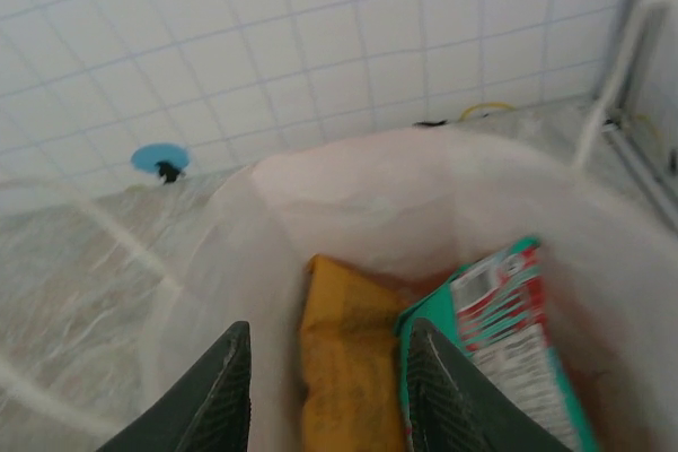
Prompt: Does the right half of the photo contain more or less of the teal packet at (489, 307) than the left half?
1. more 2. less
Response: 1.

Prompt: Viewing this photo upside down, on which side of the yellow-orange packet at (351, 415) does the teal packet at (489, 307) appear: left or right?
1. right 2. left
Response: 2.

